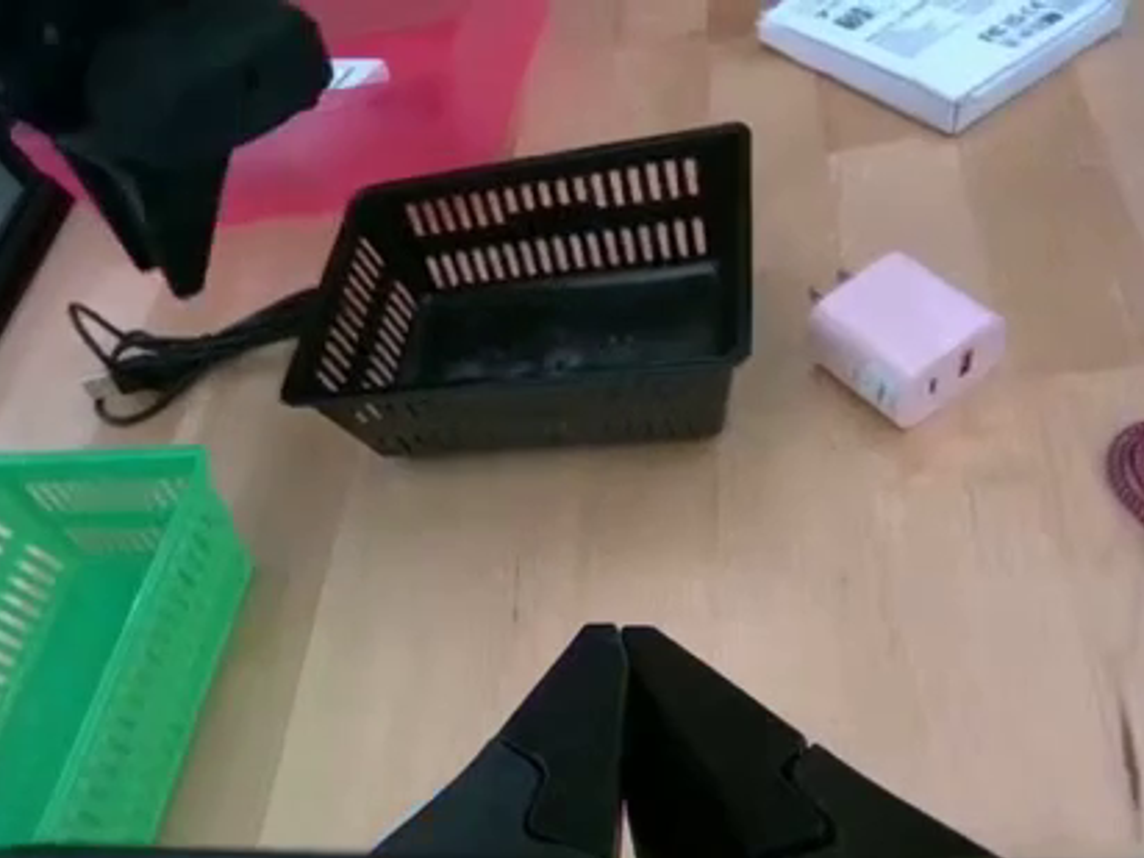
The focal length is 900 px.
If the camera wanted to lean toward the white plug cube @ x=909, y=342, which way would it lean, left or right?
=> Right.
Which of the image's two halves, left or right, should you print if you want the green basket @ x=4, y=726 in the print?
=> Left.
The white plug cube @ x=909, y=342 gets reached by a sideways scan starting at the image centre if the scan goes which way, left or right?
=> Right.
